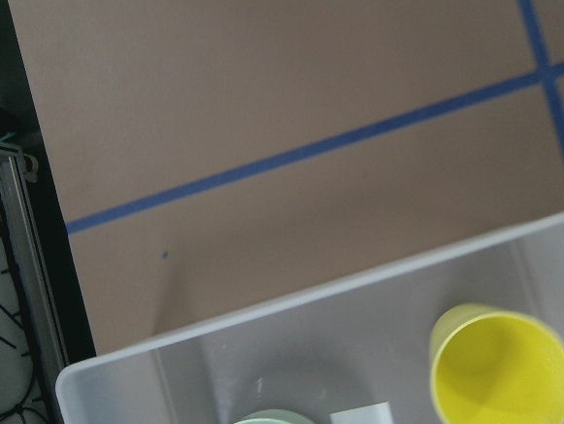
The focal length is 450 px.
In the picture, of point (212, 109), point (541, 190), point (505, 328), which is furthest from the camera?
point (212, 109)

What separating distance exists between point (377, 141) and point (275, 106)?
0.317ft

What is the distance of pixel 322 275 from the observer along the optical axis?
1.282 feet

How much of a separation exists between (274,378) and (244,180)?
175 millimetres

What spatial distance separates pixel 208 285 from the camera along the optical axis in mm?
406

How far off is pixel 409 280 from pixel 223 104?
0.744 feet

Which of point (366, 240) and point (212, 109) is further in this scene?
point (212, 109)

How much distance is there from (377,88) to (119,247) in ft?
0.901

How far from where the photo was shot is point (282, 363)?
39.0 centimetres

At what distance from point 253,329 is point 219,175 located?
0.458 feet

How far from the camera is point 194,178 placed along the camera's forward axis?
414mm

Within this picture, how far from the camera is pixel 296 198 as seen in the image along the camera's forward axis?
1.308 feet

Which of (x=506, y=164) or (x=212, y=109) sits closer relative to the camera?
(x=506, y=164)

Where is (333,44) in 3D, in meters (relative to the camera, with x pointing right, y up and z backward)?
(0.046, 0.150, -0.402)

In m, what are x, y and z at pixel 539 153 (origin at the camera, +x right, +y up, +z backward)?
(0.213, 0.049, -0.369)

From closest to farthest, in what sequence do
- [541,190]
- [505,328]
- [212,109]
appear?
[505,328], [541,190], [212,109]

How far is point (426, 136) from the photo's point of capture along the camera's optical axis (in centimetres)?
38.4

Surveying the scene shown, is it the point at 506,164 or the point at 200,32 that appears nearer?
the point at 506,164

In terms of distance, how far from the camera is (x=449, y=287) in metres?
0.373

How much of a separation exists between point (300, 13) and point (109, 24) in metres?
0.187

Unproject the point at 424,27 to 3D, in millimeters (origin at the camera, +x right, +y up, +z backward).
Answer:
(124, 160, -390)

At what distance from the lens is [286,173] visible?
0.401m

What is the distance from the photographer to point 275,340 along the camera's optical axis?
0.392 metres
